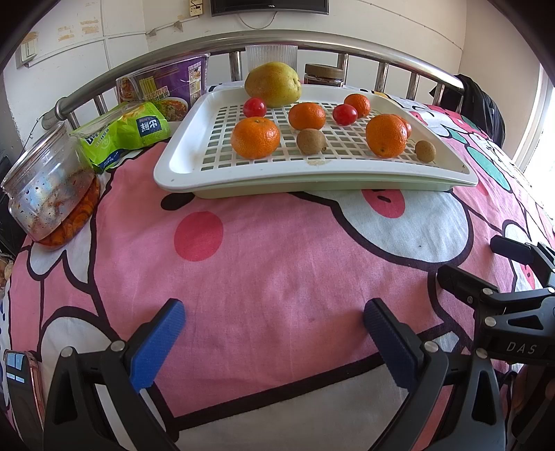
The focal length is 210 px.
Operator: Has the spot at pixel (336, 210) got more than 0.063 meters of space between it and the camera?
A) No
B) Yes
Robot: B
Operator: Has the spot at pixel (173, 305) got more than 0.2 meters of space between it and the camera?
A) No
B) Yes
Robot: A
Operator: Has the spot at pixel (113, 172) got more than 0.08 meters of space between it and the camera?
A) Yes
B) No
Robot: A
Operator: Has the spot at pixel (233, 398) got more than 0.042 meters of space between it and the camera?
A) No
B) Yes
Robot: B
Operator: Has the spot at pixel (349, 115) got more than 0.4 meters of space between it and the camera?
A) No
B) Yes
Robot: A
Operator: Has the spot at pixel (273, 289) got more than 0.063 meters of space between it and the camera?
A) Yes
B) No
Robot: A
